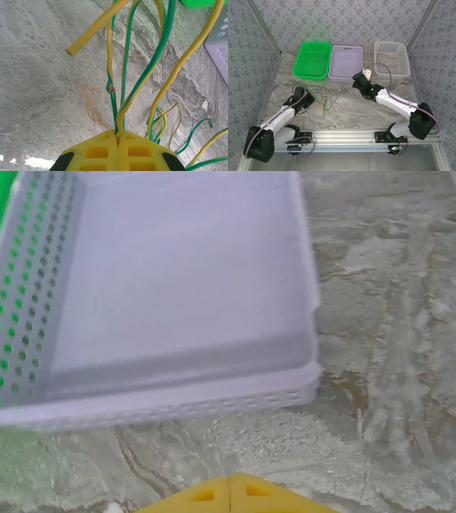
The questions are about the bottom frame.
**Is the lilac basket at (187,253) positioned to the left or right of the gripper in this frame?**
left

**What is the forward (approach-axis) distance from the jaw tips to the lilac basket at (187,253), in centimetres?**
29.3

